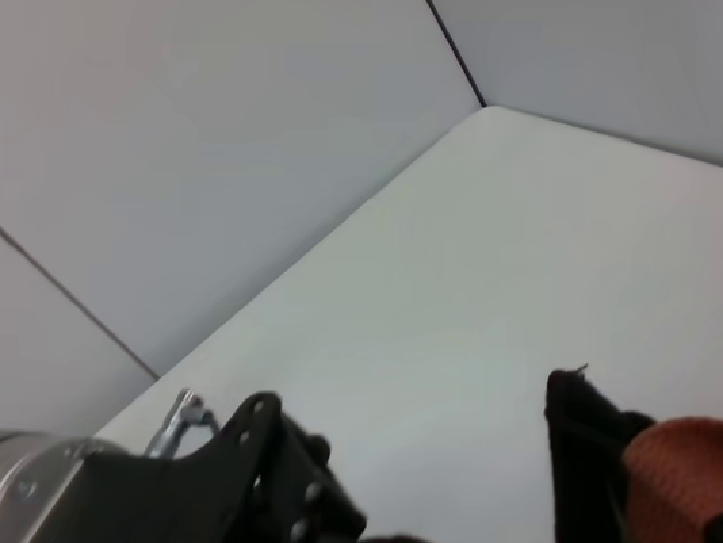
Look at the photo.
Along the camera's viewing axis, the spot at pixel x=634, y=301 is 50.1 centimeters out.
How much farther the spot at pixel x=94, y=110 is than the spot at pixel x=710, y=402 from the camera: 24.0 centimeters.
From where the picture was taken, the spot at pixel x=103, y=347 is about 73.8 centimeters away.
